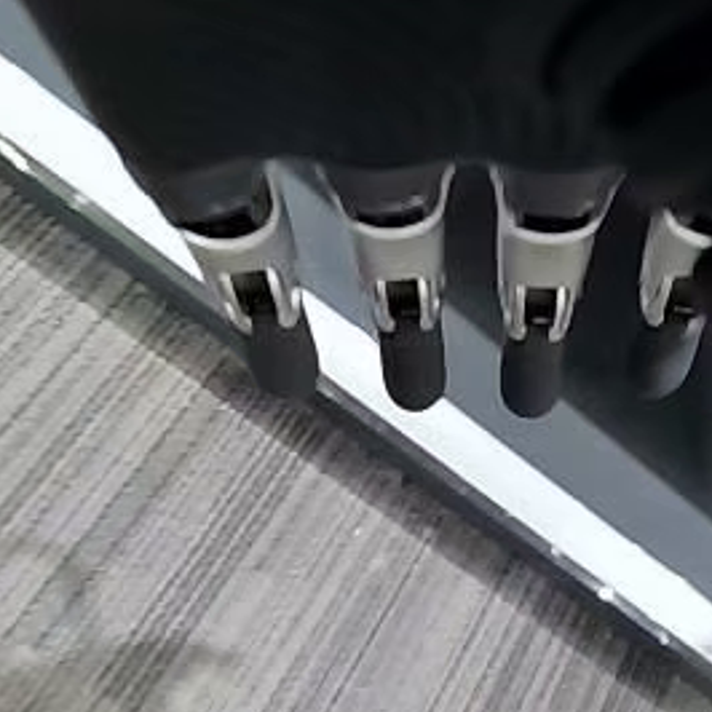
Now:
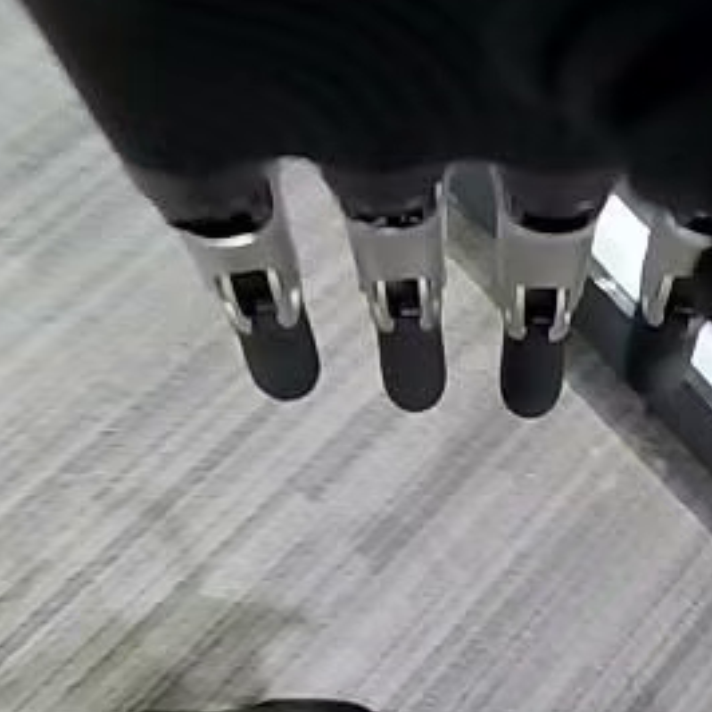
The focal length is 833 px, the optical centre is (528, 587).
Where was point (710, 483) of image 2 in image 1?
[488, 542]
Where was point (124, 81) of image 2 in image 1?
on the gripper
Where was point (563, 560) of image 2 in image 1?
[345, 654]
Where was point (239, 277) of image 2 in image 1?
on the gripper
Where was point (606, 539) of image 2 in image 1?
[388, 622]
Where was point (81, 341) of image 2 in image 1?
out of view
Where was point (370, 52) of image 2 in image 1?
on the gripper
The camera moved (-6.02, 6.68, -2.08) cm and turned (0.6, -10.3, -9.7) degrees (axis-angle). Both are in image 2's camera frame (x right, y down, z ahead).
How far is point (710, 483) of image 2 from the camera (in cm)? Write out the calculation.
Same point in image 1: (488, 542)
Lens distortion: small
Without the rotation = (488, 542) rotated by (-0.6, 10.3, 9.7) degrees = (645, 557)
Disparity in y = 557 - 483 = 74 px
Pixels from centre = 557 - 587 = -30 px
Depth = (focal length × move down - pixels from centre × move ahead) / disparity = (833 × 6.68 - (-30) × (-2.08)) / 74 = (5564.44 - 62.4) / 74 = 5502.04 / 74 = 74.4 cm
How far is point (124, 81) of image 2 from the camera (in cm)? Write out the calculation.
Same point in image 1: it moves with the camera, so can't triangulate
Estimated depth ≈ 7.2 cm
